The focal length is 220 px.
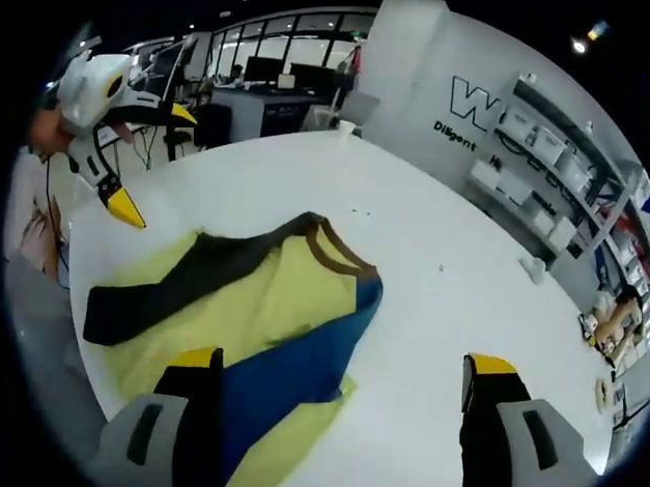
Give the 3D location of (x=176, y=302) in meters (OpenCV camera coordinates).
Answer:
(-0.195, 0.073, 0.231)

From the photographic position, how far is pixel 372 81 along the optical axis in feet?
6.622

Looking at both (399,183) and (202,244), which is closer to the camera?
(202,244)

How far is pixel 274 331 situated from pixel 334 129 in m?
2.439

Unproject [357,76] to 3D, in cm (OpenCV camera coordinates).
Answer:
(34.2, -201.8, 204.9)

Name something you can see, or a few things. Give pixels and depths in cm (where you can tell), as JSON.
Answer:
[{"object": "person", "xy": [617, 311]}, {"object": "wall", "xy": [530, 59]}, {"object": "garment", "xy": [285, 295], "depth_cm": 28.0}]

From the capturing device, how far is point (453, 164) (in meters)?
2.058

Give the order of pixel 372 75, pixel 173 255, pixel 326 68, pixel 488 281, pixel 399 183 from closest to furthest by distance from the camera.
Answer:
pixel 173 255, pixel 488 281, pixel 399 183, pixel 372 75, pixel 326 68

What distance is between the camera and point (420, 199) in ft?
2.084

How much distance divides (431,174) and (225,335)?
262.5 cm

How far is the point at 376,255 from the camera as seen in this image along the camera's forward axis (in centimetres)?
39.3

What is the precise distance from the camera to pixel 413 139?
87.41 inches

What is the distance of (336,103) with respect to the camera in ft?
7.345

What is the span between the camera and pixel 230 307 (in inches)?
9.95

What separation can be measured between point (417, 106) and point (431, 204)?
211.5 cm

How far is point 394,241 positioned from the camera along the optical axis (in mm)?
437

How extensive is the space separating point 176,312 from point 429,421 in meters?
0.355

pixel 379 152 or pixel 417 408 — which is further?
pixel 379 152
